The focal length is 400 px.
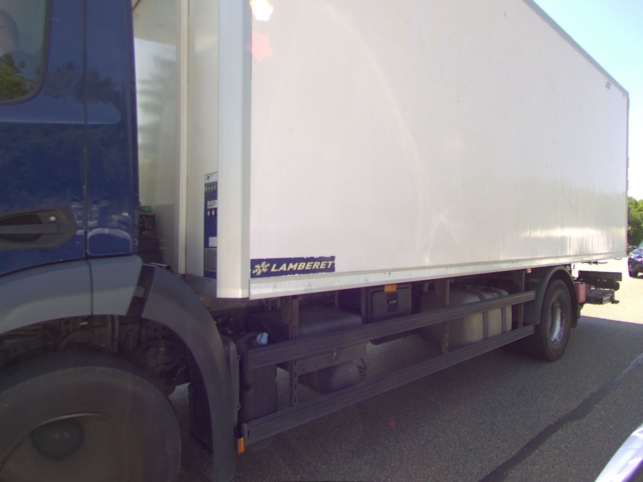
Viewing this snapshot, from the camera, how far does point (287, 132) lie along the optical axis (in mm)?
2197

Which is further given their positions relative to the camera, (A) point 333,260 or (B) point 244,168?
(A) point 333,260

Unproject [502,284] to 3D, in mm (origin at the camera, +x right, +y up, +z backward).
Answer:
(1938, -451, -4239)

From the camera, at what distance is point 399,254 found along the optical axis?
2790mm

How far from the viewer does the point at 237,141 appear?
6.85 ft

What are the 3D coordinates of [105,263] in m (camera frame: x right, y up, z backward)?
(-0.91, -0.09, -1.70)

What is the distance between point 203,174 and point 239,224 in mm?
519

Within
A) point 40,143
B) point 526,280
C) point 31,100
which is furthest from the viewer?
point 526,280

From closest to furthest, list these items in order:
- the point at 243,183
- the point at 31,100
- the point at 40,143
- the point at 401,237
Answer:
the point at 40,143, the point at 31,100, the point at 243,183, the point at 401,237

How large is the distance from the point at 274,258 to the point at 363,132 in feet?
3.39

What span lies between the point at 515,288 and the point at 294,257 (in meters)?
3.63

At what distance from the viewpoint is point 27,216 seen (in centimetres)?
155

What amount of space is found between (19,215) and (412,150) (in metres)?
2.36

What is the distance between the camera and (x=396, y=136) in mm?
2782

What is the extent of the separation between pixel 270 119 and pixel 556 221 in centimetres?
401

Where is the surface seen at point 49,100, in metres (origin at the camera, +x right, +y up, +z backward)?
(-1.18, 0.59, -1.74)

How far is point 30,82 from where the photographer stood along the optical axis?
179 cm

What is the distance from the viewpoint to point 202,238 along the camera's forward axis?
243 centimetres

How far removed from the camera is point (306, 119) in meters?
2.24

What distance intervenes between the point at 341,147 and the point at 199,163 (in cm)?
87

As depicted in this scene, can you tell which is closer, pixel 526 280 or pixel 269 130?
pixel 269 130

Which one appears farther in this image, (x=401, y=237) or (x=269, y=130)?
(x=401, y=237)

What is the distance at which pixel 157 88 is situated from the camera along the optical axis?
1.98 m
